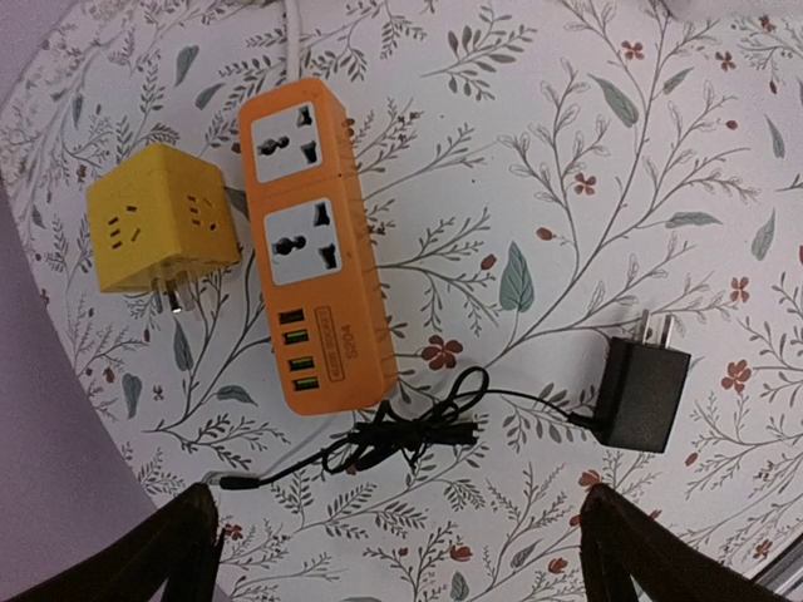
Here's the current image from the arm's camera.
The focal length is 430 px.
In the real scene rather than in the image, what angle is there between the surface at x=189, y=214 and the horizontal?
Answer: About 89 deg
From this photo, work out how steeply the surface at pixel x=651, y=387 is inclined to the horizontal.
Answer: About 3 deg
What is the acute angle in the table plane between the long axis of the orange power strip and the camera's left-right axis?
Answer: About 78 deg
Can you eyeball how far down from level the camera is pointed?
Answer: About 79 deg
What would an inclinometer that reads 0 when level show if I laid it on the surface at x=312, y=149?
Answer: About 0 deg
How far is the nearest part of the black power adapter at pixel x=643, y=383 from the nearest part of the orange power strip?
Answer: About 9 centimetres
